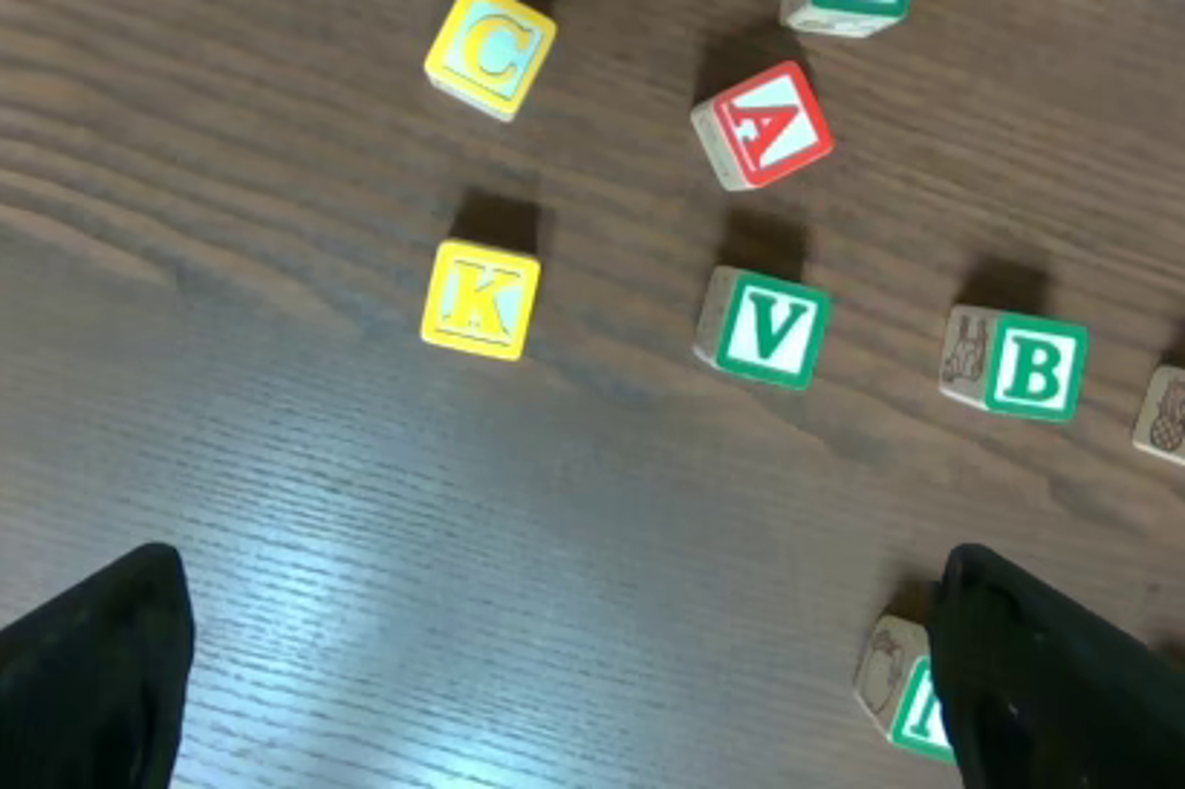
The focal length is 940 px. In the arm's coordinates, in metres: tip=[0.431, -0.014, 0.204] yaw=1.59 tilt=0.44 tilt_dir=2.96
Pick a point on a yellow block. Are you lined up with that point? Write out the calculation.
Yellow block: pixel (484, 281)
Where the gripper would land: (494, 367)
Offset right in the picture ≈ -0.004 m
Offset up in the picture ≈ 0.025 m
Picture right, in the arm's axes = (cos(yaw), sin(yaw)) = (cos(1.59), sin(1.59)) = (-0.019, 1.000)
Picture up, in the arm's axes = (-sin(yaw), cos(yaw)) = (-1.000, -0.019)
Move = offset right × picture right + offset up × picture up = -0.004 × (-0.019, 1.000) + 0.025 × (-1.000, -0.019) = (-0.025, -0.004) m
Goal = tip + move = (0.431, -0.014) + (-0.025, -0.004) = (0.406, -0.018) m
Distance to move = √((-0.025)² + (-0.004)²) = 0.025 m
Lined up (within 0.02 m)? 0.025 ≥ 0.02, so no
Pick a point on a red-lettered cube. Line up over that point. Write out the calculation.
Red-lettered cube: pixel (761, 125)
Where the gripper would land: (494, 367)
Offset right in the picture ≈ 0.077 m
Offset up in the picture ≈ 0.071 m
Picture right, in the arm's axes = (cos(yaw), sin(yaw)) = (cos(1.59), sin(1.59)) = (-0.019, 1.000)
Picture up, in the arm's axes = (-sin(yaw), cos(yaw)) = (-1.000, -0.019)
Move = offset right × picture right + offset up × picture up = 0.077 × (-0.019, 1.000) + 0.071 × (-1.000, -0.019) = (-0.072, 0.076) m
Goal = tip + move = (0.431, -0.014) + (-0.072, 0.076) = (0.359, 0.062) m
Distance to move = √((-0.072)² + 0.076²) = 0.105 m
Lined up before moving (within 0.02 m)? 0.105 ≥ 0.02, so no
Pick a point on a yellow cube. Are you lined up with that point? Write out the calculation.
Yellow cube: pixel (484, 62)
Where the gripper would land: (494, 367)
Offset right in the picture ≈ -0.003 m
Offset up in the picture ≈ 0.088 m
Picture right, in the arm's axes = (cos(yaw), sin(yaw)) = (cos(1.59), sin(1.59)) = (-0.019, 1.000)
Picture up, in the arm's axes = (-sin(yaw), cos(yaw)) = (-1.000, -0.019)
Move = offset right × picture right + offset up × picture up = -0.003 × (-0.019, 1.000) + 0.088 × (-1.000, -0.019) = (-0.088, -0.005) m
Goal = tip + move = (0.431, -0.014) + (-0.088, -0.005) = (0.343, -0.019) m
Distance to move = √((-0.088)² + (-0.005)²) = 0.088 m
Lined up (within 0.02 m)? 0.088 ≥ 0.02, so no
